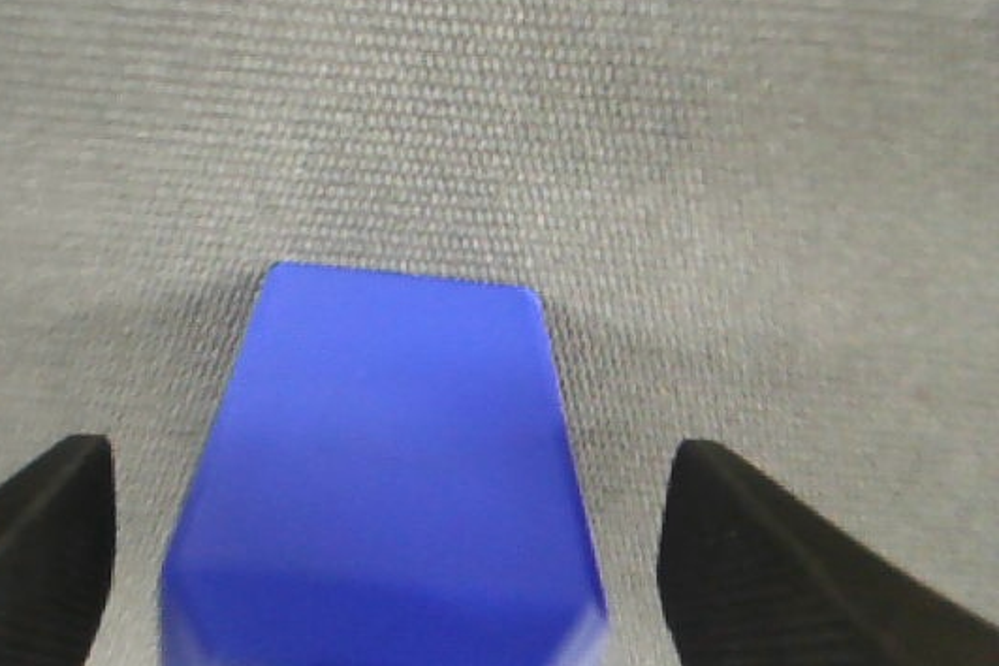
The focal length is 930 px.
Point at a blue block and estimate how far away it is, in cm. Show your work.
Position in the image: (382, 587)
Edge pixels: (185, 509), (582, 509)
Apparent size = 582 - 185 = 397 px
True size ≈ 4.3 cm
Depth = focal length * true size / apparent size = 930 * 4.3 / 397 = 10.1 cm
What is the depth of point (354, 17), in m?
0.135
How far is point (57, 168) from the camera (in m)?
0.149
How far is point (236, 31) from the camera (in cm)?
13.7
